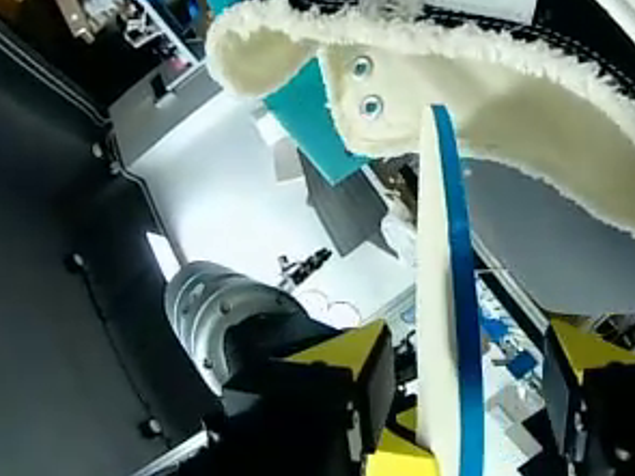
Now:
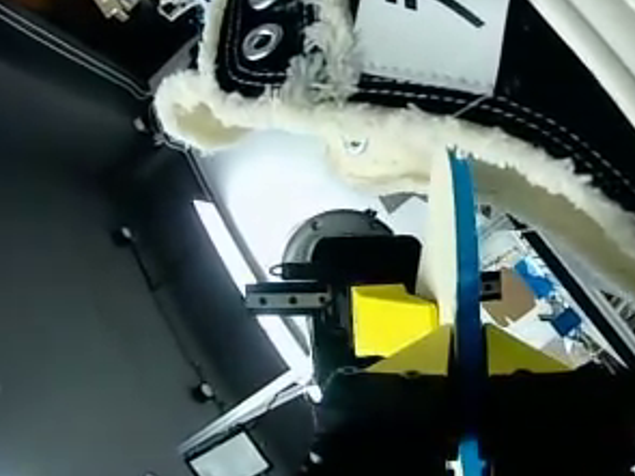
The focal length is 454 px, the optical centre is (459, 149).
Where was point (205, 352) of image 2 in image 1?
[152, 388]
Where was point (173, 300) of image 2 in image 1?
[122, 332]
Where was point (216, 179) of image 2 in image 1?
[169, 214]
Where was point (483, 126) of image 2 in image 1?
[526, 40]
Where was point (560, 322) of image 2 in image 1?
[515, 365]
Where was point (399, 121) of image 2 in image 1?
[460, 34]
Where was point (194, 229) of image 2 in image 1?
[146, 261]
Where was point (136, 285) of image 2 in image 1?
[86, 314]
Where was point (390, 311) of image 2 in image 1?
hidden
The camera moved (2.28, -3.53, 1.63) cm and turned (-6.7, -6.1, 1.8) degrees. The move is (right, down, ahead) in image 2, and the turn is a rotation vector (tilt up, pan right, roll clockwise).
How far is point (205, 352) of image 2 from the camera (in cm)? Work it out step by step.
In image 1: (152, 388)
Lens distortion: too large to triangulate
Depth ~ 246.0 cm
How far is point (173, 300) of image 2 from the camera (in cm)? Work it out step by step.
In image 1: (122, 332)
Lens distortion: too large to triangulate
Depth ~ 249.8 cm
